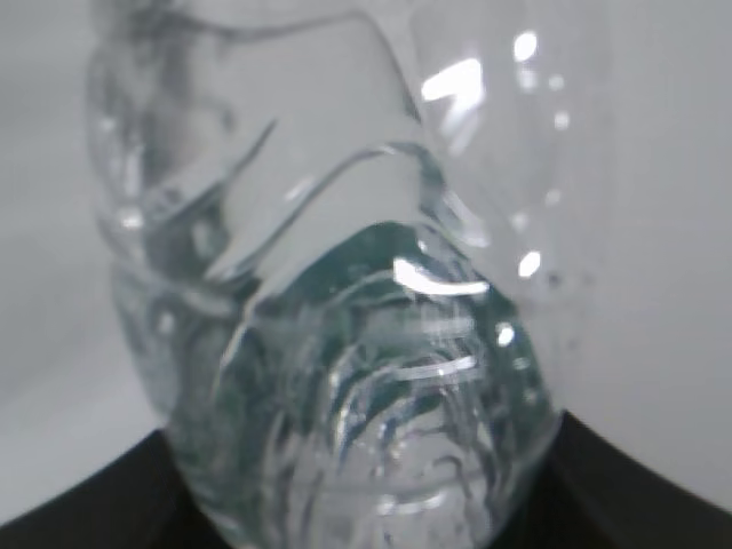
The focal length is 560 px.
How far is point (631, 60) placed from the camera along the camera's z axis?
1.053ft

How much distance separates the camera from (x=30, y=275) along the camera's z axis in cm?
24.9

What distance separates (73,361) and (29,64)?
0.133 metres

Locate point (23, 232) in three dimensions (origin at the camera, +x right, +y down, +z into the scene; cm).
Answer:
(-15.1, -0.9, 24.7)

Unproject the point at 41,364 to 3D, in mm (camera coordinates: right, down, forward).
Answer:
(-145, 49, 251)

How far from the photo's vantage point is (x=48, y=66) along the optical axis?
25.2cm

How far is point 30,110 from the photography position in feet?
0.816

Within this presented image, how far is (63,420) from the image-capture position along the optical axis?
0.253 meters

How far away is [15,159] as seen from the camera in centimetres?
24.5

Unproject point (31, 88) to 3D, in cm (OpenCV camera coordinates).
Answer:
(-14.8, -7.3, 24.9)

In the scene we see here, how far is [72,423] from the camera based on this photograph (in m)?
0.254

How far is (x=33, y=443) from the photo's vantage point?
0.247 metres

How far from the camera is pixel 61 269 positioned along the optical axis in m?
0.257

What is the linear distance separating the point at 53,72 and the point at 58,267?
0.087 meters
